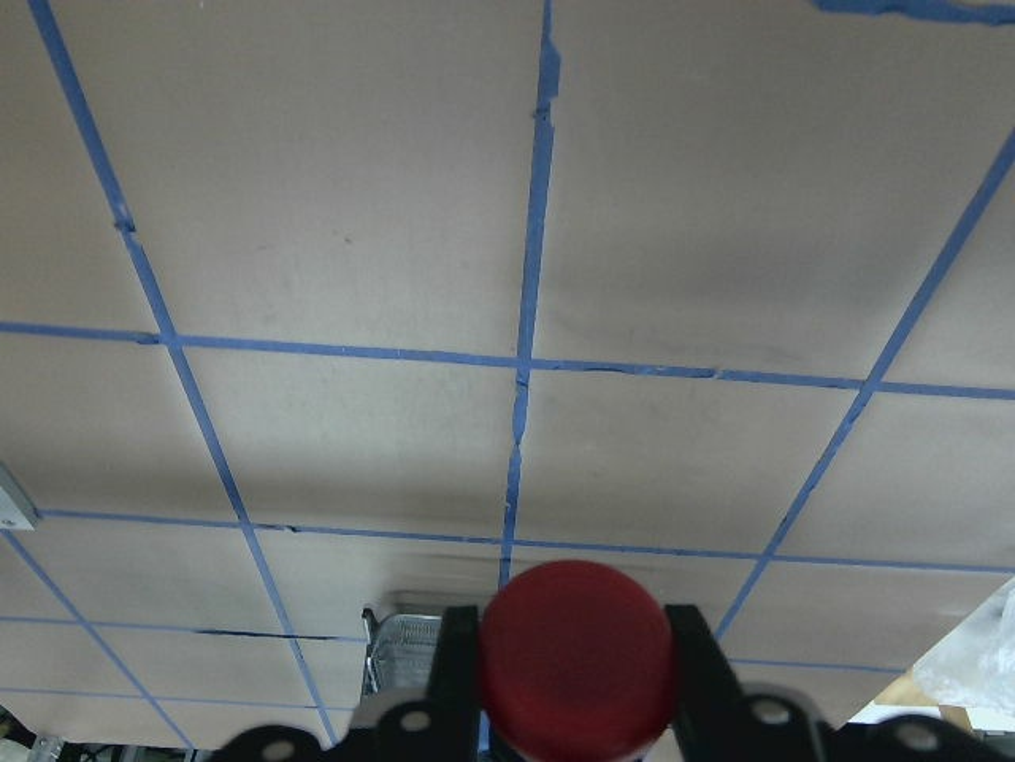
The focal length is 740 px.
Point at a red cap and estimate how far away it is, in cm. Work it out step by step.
Location: (576, 642)
Opposite edges: (481, 661), (673, 661)
Size in pixels = 673 - 481 = 192 px
Actual size ≈ 3.4 cm
Distance = focal length · actual size / size in pixels = 740 · 3.4 / 192 = 13.1 cm
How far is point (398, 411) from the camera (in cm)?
54.7
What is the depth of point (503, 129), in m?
0.378
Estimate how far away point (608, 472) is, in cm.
59.4
